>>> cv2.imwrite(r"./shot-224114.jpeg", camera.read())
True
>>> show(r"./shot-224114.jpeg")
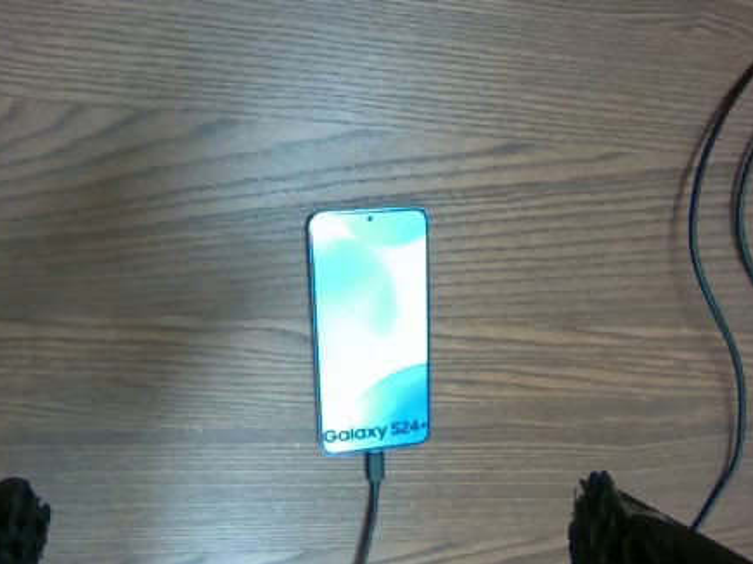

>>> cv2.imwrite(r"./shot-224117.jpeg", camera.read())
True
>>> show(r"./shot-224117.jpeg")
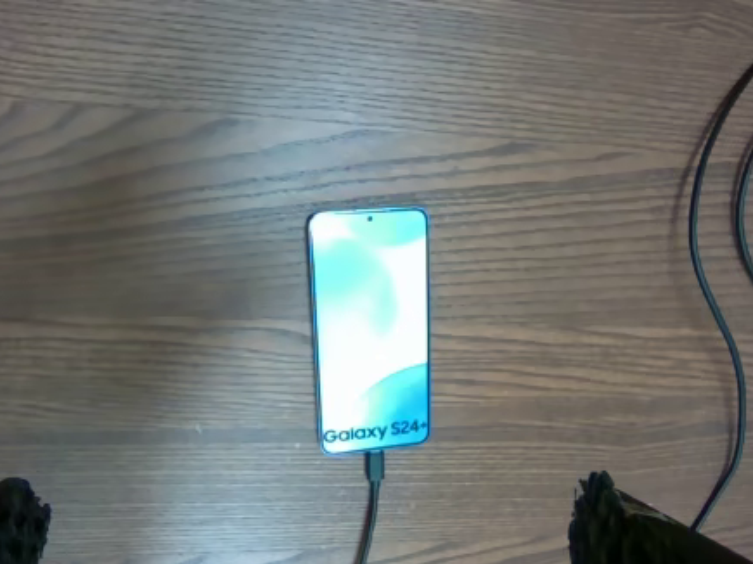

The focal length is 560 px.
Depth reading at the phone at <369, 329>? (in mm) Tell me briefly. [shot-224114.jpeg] Around 357 mm.
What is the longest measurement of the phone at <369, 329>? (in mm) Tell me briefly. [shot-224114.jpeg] close to 156 mm
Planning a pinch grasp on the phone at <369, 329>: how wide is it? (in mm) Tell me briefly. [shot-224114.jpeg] I'd say 74 mm.
